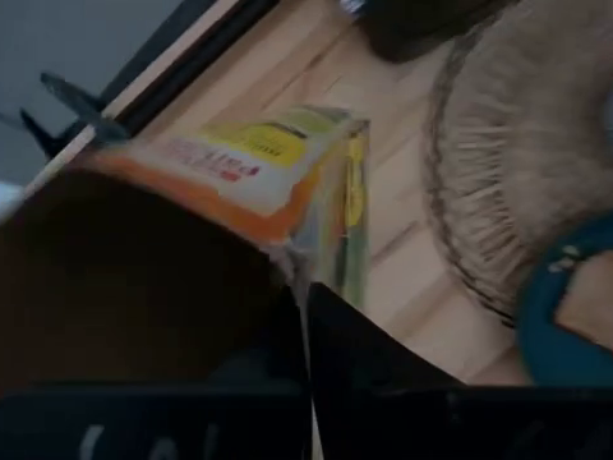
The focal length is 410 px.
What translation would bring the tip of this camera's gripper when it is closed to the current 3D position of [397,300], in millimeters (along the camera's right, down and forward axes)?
(84, 46, 285)

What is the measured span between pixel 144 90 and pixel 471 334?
0.377 m

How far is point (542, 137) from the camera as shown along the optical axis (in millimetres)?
388

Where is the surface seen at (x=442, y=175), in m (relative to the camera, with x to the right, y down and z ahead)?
(0.123, -0.049, 0.389)

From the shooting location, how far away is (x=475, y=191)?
39.0cm

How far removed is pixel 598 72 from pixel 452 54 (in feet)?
0.416

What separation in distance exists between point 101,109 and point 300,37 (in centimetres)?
19.8

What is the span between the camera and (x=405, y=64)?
0.388 metres

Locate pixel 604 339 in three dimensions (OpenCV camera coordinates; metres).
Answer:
(0.265, 0.098, 0.388)

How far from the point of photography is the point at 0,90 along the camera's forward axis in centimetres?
118.3

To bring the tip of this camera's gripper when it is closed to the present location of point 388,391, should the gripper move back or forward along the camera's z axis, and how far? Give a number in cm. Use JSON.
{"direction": "back", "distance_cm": 5.4}

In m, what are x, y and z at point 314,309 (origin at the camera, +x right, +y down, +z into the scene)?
(0.002, 0.017, 0.088)

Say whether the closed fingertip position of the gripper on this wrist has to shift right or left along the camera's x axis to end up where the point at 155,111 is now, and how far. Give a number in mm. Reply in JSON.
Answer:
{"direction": "left", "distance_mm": 144}

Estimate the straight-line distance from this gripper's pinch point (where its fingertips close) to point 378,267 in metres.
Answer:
0.292

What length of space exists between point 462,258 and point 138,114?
1.080 ft

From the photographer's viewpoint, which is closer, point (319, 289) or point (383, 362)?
point (383, 362)

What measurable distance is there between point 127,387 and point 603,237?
43.6 centimetres

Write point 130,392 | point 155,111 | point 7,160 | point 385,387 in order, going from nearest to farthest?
point 130,392
point 385,387
point 155,111
point 7,160

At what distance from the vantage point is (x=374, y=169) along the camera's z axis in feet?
1.283

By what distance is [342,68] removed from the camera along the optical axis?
388 millimetres

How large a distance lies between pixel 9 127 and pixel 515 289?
1.408 metres

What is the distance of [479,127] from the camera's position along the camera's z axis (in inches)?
15.28

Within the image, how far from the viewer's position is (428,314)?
0.396 m

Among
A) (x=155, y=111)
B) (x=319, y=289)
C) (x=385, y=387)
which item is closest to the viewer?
(x=385, y=387)

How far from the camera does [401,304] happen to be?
395 mm

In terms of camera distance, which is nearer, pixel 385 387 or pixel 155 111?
pixel 385 387

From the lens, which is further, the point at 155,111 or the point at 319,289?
the point at 155,111
